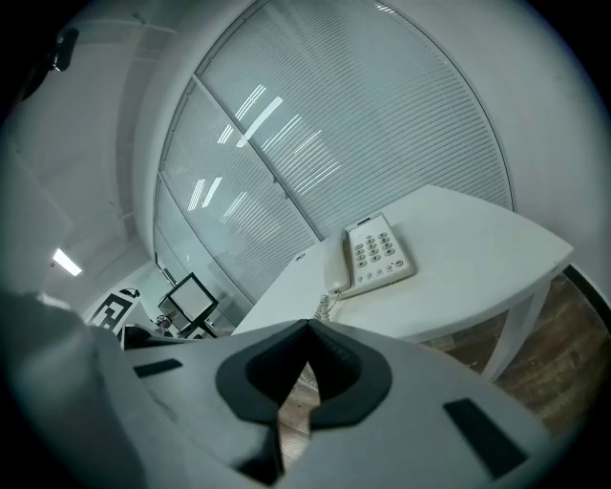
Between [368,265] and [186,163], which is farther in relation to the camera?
[186,163]

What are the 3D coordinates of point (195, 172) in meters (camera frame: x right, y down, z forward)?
(-0.937, -0.613, 0.961)

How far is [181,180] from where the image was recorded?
3.504ft

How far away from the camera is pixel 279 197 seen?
31.37 inches

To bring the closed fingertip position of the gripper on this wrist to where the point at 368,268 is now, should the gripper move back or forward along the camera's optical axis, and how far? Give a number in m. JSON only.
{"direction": "forward", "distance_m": 0.151}

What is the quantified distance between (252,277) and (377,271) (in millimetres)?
1225

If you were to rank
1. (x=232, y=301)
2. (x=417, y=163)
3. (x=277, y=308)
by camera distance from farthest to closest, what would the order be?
(x=232, y=301) > (x=417, y=163) > (x=277, y=308)

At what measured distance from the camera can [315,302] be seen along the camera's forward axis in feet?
1.118

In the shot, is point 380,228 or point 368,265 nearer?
point 368,265

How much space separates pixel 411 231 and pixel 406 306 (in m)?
0.235

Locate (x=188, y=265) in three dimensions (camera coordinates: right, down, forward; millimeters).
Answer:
(-1808, 318, 1840)

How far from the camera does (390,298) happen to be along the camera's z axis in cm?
21.3

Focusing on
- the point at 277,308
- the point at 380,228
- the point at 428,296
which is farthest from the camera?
the point at 277,308

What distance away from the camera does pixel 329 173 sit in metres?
0.657

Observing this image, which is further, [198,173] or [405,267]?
[198,173]

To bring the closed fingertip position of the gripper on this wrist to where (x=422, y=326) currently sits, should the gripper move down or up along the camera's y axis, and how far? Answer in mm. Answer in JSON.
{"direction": "down", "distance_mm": 49}

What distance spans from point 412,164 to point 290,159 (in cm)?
58.8

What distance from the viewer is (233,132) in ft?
2.289

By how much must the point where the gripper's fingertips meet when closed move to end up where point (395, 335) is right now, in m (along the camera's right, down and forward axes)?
(0.124, 0.066, 0.047)

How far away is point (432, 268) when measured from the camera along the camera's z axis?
198mm

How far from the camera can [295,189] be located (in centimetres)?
76.1

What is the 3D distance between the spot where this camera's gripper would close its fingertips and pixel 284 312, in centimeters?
30.7

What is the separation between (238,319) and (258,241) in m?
1.681

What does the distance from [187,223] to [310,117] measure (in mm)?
1586

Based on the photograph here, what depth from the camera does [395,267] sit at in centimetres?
21.9

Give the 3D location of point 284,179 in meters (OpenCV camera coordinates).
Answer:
(-0.126, -0.367, 0.754)

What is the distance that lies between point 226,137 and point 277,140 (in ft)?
1.269
